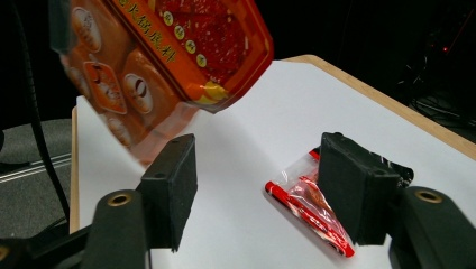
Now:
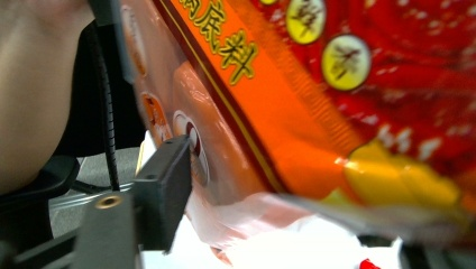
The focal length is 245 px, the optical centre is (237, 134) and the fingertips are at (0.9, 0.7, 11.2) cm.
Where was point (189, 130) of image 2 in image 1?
[137, 84]
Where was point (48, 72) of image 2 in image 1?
out of view
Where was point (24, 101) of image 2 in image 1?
out of view
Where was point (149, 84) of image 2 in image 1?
[100, 57]
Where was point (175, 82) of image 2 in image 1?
[130, 59]
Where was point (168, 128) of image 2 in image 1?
[117, 84]
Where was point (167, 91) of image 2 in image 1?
[120, 63]
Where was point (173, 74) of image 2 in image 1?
[128, 54]
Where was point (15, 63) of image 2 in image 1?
out of view
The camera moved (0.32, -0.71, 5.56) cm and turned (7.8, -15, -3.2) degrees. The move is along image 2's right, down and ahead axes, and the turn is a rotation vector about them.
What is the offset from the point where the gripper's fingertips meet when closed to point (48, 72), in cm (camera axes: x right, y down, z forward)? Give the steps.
Match in image 1: out of view, so can't triangulate
Depth ≈ 22.5 cm
Right of the camera ≈ -17.6 cm
Down from the camera ≈ -5.8 cm
From the fingertips = (right, down, depth) − fingertips = (-17.6, -5.8, 22.5) − (0.9, 0.7, 11.2) = (-18.5, -6.5, 11.3) cm
Between the fingers? no
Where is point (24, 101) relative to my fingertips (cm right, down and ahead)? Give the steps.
Match in image 1: out of view, so can't triangulate
Depth ≈ 23.3 cm
Right of the camera ≈ -20.5 cm
Down from the camera ≈ -3.2 cm
From the fingertips = (right, down, depth) − fingertips = (-20.5, -3.2, 23.3) − (0.9, 0.7, 11.2) = (-21.4, -3.9, 12.1) cm
Between the fingers? no
